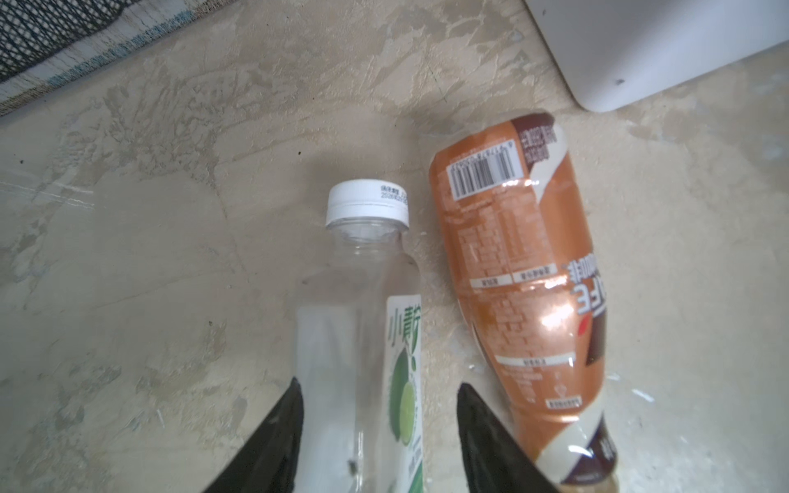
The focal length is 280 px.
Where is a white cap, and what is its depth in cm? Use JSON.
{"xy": [357, 197], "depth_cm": 12.4}
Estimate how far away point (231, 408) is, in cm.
17.0
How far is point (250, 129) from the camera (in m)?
0.20
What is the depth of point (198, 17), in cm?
22.4
